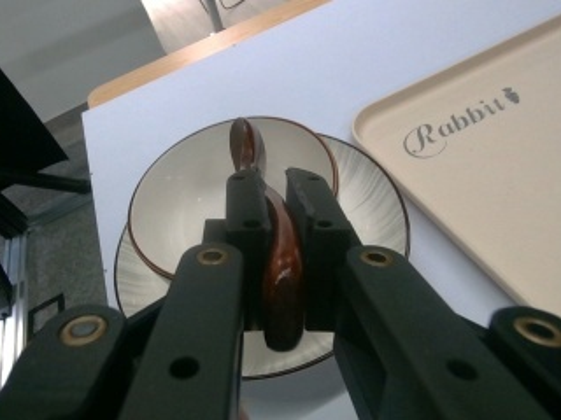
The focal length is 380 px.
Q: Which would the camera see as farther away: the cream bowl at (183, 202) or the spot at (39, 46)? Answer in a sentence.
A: The spot at (39, 46) sits farther back.
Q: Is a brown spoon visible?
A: Yes
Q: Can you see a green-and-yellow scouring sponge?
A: No
